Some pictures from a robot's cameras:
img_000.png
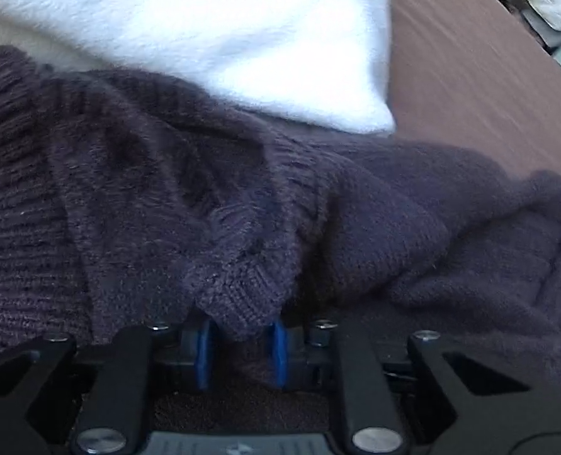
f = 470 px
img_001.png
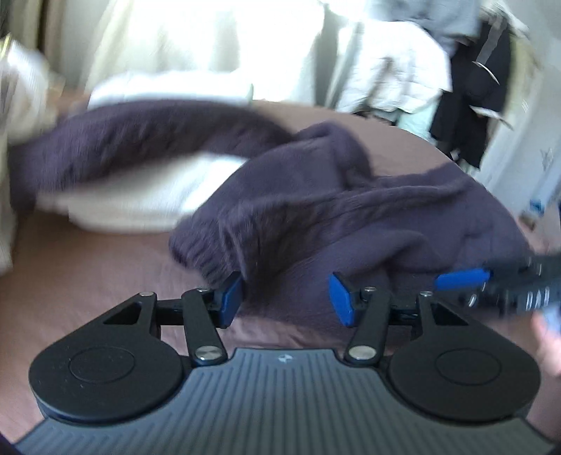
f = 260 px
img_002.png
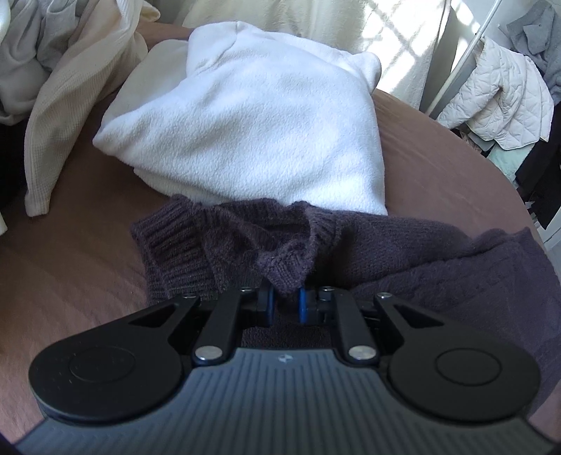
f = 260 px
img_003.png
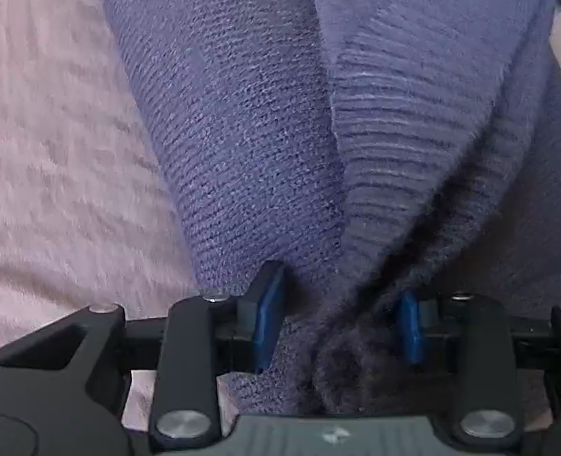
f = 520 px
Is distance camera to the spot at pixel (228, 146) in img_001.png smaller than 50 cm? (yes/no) Yes
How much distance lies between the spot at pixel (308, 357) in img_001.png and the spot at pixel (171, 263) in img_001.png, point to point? 18.7 cm
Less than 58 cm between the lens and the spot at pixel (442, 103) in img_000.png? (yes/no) Yes
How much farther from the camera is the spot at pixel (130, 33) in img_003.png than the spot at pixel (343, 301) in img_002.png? 8.7 cm
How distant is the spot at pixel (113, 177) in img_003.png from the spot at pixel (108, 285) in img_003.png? 4.2 cm
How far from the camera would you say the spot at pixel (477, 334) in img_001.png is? 5.9 cm
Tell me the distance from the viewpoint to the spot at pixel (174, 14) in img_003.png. 17.3 cm
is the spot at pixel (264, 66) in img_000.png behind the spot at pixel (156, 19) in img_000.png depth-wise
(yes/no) Yes
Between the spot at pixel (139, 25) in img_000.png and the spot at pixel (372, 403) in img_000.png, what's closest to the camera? The spot at pixel (372, 403) in img_000.png
